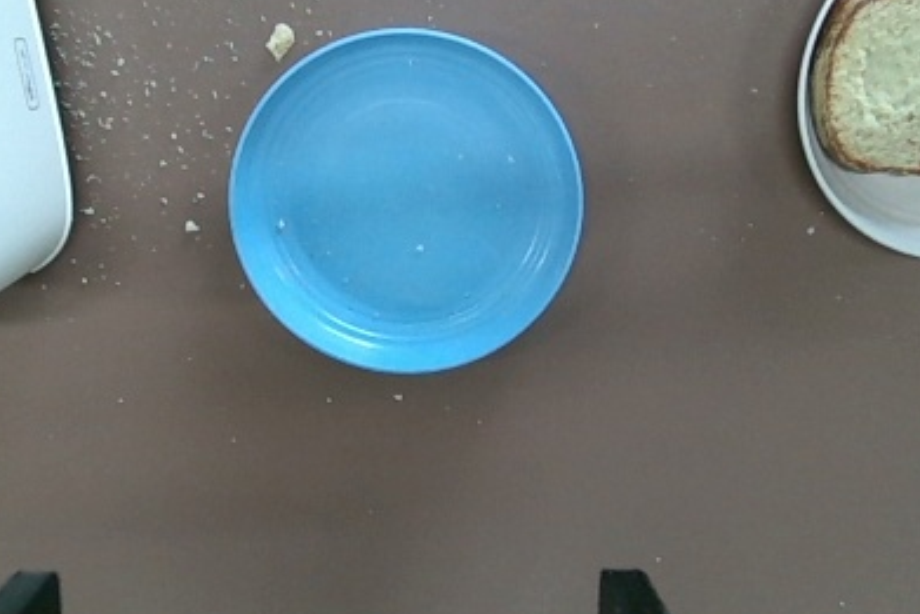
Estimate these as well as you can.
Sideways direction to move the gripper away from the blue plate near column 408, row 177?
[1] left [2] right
1
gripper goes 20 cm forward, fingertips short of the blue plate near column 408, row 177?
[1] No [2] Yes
2
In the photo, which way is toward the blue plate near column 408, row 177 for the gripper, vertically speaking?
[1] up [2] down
1
